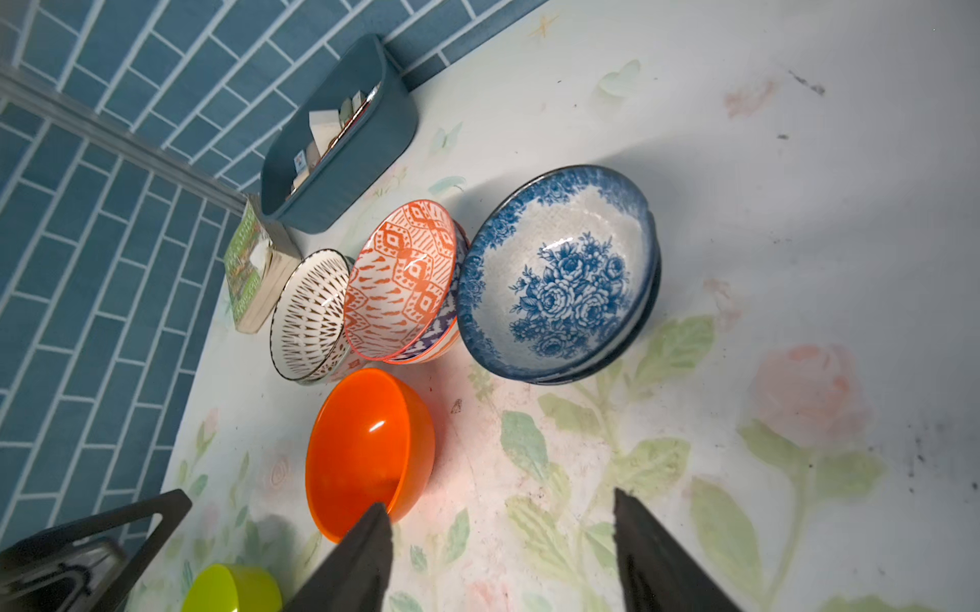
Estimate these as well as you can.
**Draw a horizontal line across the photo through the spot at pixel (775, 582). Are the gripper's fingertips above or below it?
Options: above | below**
above

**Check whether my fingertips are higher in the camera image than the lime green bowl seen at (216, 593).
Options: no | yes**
yes

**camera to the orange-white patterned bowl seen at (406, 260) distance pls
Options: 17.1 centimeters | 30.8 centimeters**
30.8 centimeters

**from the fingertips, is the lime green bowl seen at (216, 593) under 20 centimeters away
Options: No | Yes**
No

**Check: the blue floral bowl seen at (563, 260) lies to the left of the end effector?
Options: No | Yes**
No

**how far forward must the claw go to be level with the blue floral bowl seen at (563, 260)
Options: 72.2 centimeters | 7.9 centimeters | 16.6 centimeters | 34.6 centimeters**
16.6 centimeters

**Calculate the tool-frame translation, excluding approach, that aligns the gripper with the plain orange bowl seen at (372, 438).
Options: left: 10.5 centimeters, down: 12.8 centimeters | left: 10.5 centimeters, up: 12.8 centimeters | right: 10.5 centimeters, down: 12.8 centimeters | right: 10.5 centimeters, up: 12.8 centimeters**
left: 10.5 centimeters, down: 12.8 centimeters

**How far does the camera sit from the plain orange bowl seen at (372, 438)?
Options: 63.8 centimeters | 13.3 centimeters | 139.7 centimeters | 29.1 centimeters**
29.1 centimeters

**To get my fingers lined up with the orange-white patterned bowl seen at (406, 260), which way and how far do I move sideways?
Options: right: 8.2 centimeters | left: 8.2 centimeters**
left: 8.2 centimeters

